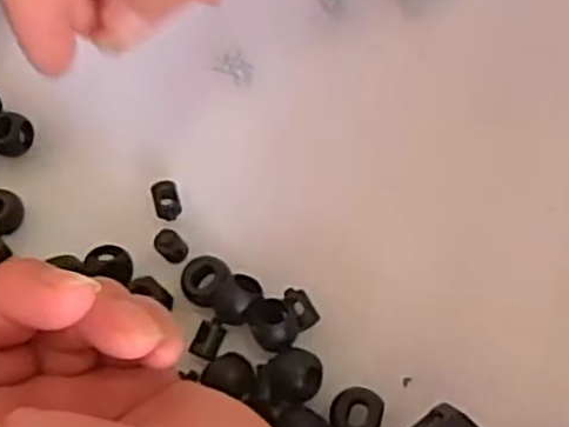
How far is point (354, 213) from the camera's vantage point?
0.314 metres

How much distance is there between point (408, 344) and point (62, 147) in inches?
6.77

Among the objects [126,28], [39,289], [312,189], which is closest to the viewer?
[39,289]

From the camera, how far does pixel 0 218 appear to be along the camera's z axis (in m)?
0.329

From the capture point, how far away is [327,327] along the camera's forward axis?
0.296 m

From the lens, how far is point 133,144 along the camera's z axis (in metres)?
0.338

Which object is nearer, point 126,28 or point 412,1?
point 126,28

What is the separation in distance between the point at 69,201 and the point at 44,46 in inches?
3.70

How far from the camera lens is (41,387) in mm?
229

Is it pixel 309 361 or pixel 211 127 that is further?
pixel 211 127

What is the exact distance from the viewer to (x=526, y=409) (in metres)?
0.275

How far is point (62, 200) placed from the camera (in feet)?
1.107

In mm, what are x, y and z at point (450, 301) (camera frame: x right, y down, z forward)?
(63, 33, 297)

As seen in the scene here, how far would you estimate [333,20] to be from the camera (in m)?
0.343

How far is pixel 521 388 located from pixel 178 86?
0.186m

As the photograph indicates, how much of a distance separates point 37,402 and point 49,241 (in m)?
0.118

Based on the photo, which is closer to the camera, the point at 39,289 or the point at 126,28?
the point at 39,289

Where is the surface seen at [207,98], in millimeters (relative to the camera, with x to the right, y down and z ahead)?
(-33, -50, 338)

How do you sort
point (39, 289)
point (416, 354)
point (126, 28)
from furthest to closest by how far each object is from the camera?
point (416, 354), point (126, 28), point (39, 289)

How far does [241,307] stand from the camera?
28.9 centimetres

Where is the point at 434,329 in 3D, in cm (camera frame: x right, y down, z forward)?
(5.6, 4.3, 29.3)

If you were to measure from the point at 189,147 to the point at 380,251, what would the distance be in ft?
0.301

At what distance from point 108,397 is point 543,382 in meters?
0.151
